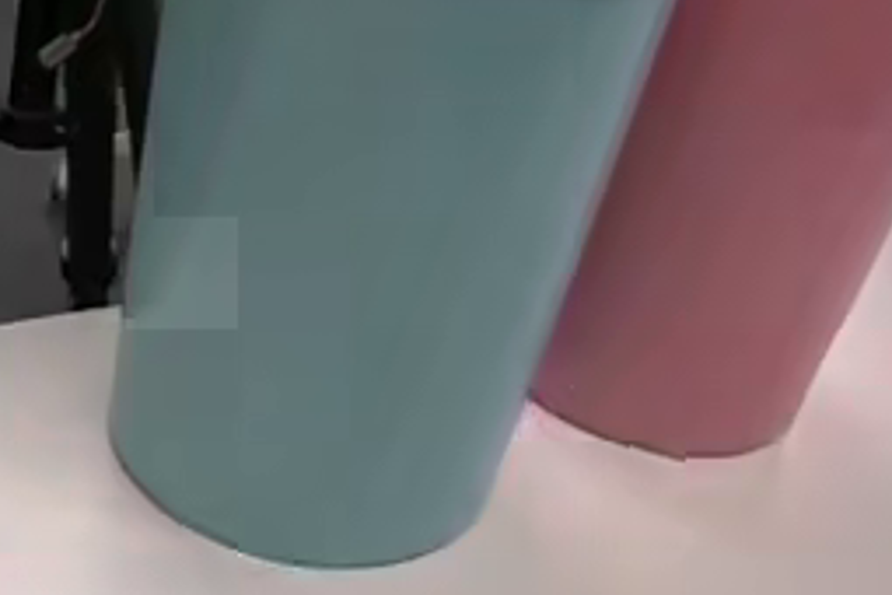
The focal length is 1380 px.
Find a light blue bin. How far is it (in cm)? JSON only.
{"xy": [386, 194], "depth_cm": 38.9}
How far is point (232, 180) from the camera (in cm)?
40.2
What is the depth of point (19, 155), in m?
2.596
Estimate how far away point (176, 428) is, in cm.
45.9
